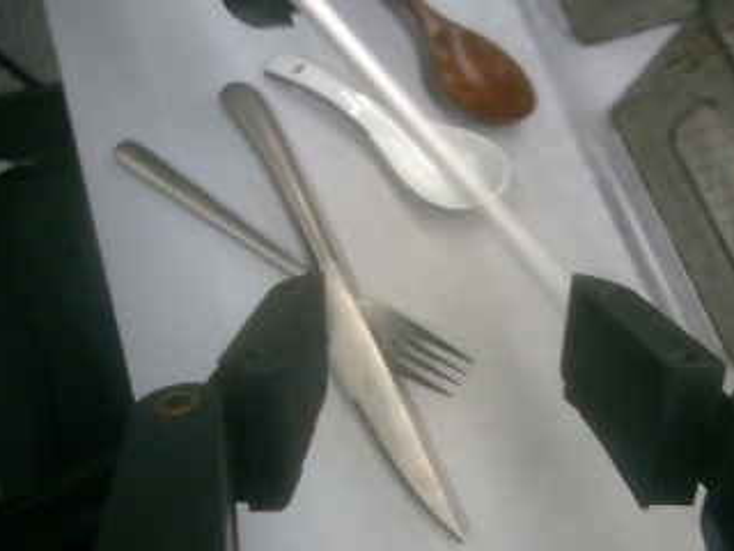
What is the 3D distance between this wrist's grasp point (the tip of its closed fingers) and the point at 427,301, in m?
0.119

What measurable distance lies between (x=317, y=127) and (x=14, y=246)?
16.8 centimetres

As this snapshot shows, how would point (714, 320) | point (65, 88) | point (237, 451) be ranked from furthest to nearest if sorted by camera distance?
point (65, 88), point (714, 320), point (237, 451)

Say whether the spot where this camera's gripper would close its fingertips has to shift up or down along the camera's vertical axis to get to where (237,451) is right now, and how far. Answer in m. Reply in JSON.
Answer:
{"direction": "down", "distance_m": 0.018}

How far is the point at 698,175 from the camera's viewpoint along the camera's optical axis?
0.209 meters

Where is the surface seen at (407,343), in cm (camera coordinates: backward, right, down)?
(-22.3, 1.8, 3.0)

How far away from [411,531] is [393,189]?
15.3 cm

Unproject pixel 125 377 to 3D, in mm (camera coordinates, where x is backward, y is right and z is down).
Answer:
(-225, -105, 45)

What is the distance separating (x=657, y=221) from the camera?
24.2 cm

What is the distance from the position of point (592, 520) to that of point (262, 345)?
19.9 centimetres

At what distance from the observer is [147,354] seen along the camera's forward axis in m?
0.220

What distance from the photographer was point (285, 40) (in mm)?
259

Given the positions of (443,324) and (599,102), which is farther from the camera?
(599,102)

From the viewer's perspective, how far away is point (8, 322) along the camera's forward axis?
250mm

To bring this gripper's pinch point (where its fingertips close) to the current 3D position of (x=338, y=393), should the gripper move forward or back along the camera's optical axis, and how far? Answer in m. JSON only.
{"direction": "forward", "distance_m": 0.107}

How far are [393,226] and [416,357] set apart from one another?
6.3 centimetres

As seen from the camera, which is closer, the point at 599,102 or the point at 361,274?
the point at 361,274

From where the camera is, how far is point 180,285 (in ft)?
0.748

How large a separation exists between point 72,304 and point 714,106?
30.7 centimetres

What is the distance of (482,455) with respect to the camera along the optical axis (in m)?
0.214

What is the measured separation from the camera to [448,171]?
0.756ft

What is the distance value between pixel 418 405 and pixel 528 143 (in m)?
0.142

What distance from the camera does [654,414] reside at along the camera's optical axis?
6.8 cm

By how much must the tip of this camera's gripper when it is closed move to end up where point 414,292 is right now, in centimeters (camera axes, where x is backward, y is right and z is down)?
(-11.9, 0.6, 0.1)

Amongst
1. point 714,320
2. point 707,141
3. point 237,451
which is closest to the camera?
point 237,451

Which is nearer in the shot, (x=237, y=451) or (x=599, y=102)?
(x=237, y=451)

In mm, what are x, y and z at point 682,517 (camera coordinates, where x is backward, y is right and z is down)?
(-210, 139, 107)
